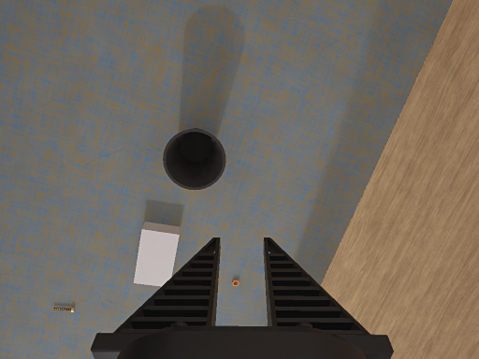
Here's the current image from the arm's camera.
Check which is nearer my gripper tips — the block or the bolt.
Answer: block
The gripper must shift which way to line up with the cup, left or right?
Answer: left
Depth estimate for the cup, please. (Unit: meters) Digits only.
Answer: 0.436
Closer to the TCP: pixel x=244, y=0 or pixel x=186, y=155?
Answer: pixel x=186, y=155
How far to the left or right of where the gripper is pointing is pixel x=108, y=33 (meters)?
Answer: 0.159 left
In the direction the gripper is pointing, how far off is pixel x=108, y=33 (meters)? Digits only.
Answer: 0.311
